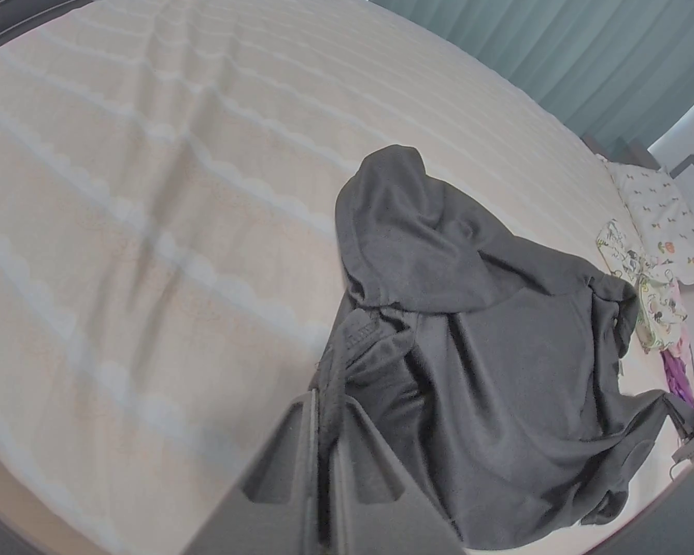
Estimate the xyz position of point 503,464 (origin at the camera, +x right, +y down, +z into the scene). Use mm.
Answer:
(108, 127, 150)

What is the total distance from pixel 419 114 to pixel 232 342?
0.375m

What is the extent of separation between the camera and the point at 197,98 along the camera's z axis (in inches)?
7.84

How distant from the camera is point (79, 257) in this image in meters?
0.116

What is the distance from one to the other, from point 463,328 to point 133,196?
246 millimetres

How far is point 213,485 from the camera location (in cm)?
10.3

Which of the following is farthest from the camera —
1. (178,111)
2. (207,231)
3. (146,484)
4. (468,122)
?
(468,122)

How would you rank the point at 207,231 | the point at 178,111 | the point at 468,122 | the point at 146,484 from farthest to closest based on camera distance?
the point at 468,122, the point at 178,111, the point at 207,231, the point at 146,484

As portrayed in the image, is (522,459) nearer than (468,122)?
Yes

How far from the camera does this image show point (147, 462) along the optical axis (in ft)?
0.310

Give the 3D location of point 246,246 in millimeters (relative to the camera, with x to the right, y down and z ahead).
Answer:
(-63, -19, 163)

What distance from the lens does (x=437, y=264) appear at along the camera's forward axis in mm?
185

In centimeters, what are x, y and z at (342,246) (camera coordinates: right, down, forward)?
(-0.3, -2.1, 18.6)

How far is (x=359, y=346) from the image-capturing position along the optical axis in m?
0.148

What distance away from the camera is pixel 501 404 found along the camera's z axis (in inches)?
6.62

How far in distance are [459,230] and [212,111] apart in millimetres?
243

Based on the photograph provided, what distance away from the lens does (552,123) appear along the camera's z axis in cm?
81.6

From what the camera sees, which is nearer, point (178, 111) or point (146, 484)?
point (146, 484)

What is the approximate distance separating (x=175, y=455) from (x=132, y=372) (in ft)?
0.152

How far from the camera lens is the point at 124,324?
11.4 centimetres

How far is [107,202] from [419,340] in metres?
0.224

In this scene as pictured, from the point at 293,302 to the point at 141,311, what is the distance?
8.7cm

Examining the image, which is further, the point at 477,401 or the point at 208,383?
the point at 477,401
